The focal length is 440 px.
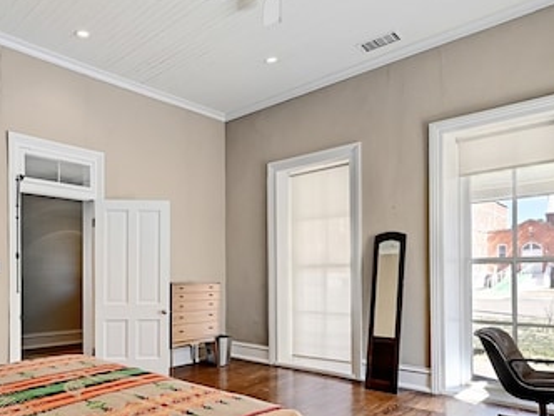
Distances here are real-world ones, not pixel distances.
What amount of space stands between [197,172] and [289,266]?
179 cm

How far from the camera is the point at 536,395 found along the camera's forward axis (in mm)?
3334

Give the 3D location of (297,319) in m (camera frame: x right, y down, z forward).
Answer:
(0.23, 1.49, 5.92)

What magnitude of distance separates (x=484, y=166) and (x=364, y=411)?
8.69 feet

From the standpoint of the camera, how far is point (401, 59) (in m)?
5.35

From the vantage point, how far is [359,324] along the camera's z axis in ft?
17.1

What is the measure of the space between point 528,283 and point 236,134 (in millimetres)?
3862

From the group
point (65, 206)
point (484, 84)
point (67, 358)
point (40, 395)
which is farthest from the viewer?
point (65, 206)

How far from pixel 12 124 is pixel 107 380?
3.07 meters

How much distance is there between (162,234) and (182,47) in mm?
2011

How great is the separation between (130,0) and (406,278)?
3.78m

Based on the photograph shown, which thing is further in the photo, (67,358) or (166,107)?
(166,107)

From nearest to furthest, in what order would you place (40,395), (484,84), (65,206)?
(40,395) → (484,84) → (65,206)

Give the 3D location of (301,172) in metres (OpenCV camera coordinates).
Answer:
(0.24, -0.42, 6.03)

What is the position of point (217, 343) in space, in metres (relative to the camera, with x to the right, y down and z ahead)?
(-0.79, 1.78, 5.63)

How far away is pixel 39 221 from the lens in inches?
261

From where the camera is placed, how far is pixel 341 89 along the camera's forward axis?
5.69 m

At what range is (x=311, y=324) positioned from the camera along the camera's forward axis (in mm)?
5804

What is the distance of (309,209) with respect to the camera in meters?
6.02

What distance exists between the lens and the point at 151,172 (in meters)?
5.49

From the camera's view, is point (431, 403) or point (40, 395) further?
point (431, 403)

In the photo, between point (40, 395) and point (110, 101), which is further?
point (110, 101)

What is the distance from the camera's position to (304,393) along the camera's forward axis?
14.7 feet
